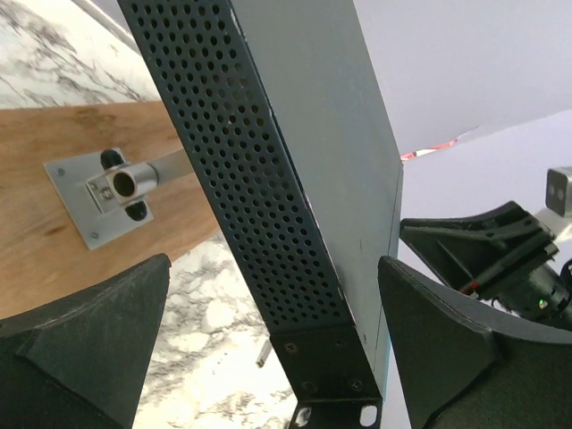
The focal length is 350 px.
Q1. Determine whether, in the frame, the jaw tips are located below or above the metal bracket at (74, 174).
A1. The jaw tips appear below the metal bracket at (74, 174) in the frame.

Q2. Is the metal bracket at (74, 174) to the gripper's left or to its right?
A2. Going by the photo, left.

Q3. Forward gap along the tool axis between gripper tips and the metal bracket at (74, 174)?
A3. About 20.0 cm, forward only.

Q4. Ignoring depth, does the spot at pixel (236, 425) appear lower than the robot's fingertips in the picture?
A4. Yes.

